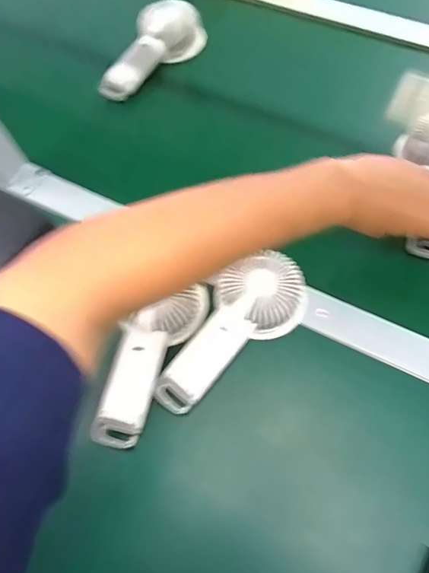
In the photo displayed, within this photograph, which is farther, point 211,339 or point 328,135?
point 328,135

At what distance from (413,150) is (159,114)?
1.141 feet

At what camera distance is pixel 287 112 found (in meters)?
0.695

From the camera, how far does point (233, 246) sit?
313 mm

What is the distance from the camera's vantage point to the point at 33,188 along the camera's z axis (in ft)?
1.732

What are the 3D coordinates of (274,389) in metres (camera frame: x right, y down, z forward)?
(0.148, 0.255, 1.043)

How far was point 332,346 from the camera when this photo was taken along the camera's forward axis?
1028mm

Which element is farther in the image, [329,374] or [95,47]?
[329,374]

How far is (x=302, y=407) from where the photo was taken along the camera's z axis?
39.82 inches

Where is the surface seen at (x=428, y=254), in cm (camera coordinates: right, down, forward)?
(22.7, -3.3, 44.2)

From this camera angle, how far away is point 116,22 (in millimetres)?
808

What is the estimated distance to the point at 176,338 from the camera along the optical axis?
0.427 meters

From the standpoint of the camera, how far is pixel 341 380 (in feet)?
3.266

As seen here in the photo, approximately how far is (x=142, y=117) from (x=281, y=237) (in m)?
0.363

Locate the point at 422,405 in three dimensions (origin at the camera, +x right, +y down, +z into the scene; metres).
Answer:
(0.432, 0.247, 0.868)

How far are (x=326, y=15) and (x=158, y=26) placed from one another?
294 millimetres

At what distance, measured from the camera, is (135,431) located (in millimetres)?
380

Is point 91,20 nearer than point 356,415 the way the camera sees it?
Yes

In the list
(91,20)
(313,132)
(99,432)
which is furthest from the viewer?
(91,20)

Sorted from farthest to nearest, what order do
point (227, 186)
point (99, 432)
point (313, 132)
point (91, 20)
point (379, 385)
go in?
1. point (379, 385)
2. point (91, 20)
3. point (313, 132)
4. point (99, 432)
5. point (227, 186)

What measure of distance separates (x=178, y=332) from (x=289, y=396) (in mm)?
677

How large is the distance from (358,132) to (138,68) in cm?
36.8
